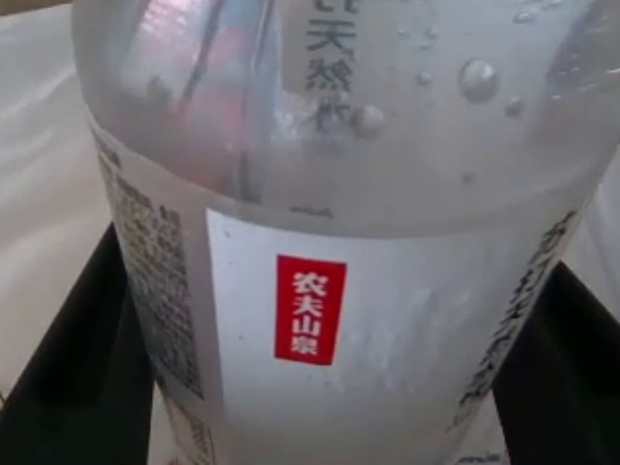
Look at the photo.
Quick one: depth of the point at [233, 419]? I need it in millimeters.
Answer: About 85 millimeters.
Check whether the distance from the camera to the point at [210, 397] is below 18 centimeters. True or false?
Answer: True.
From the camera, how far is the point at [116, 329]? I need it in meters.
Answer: About 0.093 meters.
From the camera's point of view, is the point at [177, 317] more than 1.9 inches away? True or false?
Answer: True.
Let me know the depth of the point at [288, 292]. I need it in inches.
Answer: About 2.5 inches.
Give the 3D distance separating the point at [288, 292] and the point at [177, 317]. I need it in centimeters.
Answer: About 1.9 centimeters.
